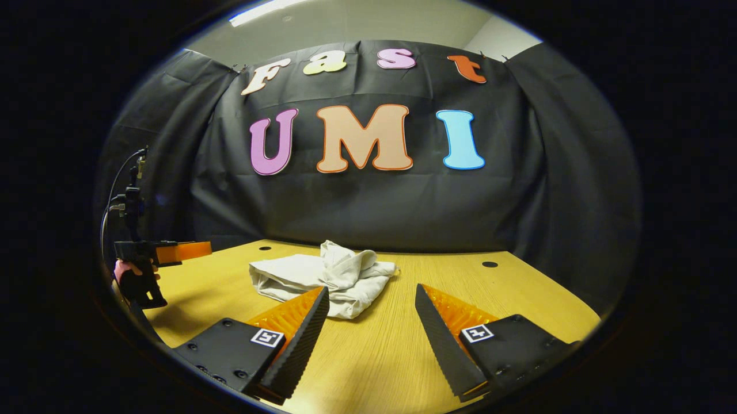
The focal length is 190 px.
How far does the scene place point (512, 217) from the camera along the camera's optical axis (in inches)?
22.30

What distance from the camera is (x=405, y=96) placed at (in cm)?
60.3

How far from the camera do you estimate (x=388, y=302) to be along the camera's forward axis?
0.341m

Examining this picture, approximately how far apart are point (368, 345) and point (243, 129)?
1.103 metres

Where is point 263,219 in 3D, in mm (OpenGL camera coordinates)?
(-518, -41, -804)

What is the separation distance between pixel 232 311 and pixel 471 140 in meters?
0.933

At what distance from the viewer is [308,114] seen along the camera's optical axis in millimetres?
660

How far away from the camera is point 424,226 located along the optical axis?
65.8cm

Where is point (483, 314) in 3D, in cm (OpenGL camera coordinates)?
(7.7, -7.8, -8.7)

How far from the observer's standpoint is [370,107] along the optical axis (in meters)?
0.626

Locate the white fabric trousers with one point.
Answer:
(322, 277)

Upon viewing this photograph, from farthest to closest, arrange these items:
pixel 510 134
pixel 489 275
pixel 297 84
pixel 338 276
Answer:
pixel 297 84 → pixel 510 134 → pixel 489 275 → pixel 338 276

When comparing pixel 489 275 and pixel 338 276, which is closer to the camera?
pixel 338 276

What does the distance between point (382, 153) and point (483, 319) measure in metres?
0.662

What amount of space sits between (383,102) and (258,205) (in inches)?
30.51

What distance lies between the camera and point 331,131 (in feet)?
2.160

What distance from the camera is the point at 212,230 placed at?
782mm

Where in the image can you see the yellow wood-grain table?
[518, 305]

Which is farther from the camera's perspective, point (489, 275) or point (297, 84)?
point (297, 84)
